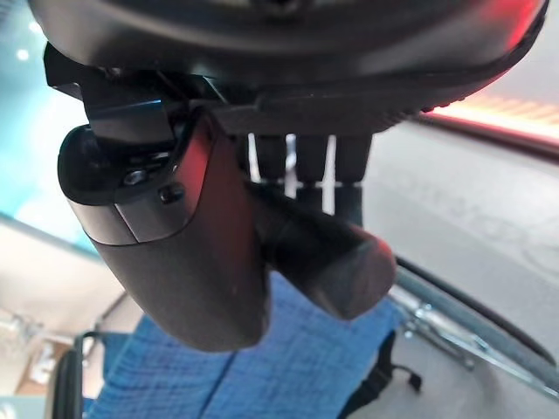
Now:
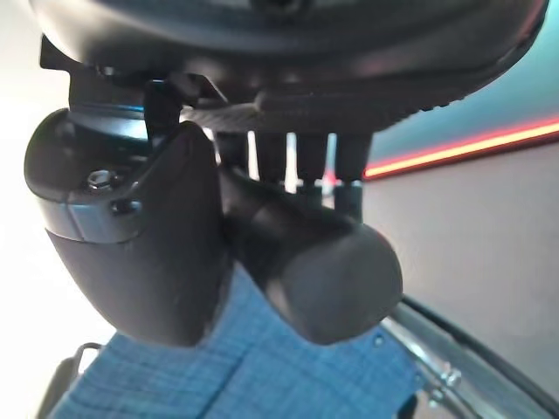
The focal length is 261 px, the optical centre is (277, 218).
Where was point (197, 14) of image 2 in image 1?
on the gripper
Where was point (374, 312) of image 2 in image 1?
on the gripper
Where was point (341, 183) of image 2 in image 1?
moved
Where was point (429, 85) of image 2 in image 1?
on the gripper
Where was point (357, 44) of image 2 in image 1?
on the gripper
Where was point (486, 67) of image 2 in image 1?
on the gripper
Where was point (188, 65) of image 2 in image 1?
on the gripper
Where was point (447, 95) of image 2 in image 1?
on the gripper
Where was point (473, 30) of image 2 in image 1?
on the gripper
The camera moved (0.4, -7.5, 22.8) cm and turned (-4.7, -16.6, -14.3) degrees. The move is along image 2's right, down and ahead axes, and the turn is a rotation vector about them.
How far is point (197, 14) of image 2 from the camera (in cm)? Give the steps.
Match in image 1: it moves with the camera, so can't triangulate
Depth by eye ≈ 4.2 cm
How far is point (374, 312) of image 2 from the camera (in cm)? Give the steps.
Match in image 1: it moves with the camera, so can't triangulate
Depth by eye ≈ 7.1 cm
